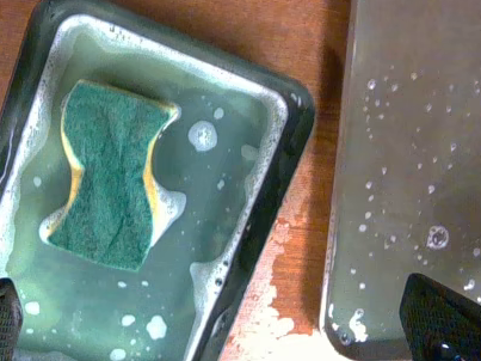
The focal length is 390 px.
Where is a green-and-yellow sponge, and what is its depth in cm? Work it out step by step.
Pixel: (111, 172)
Endpoints: (91, 259), (123, 90)
Span in pixels = √((123 - 91)² + (259 - 90)²) = 172 px
Real span ≈ 11.4 cm
Depth = focal length × real span / span in pixels = 390 × 11.4 / 172 = 25.8 cm
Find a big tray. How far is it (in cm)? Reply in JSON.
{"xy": [476, 124], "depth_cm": 32.6}
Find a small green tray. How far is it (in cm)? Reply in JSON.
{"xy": [10, 184], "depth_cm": 26.8}
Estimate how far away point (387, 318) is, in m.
0.34
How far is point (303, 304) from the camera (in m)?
0.33
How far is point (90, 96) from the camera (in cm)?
24.4
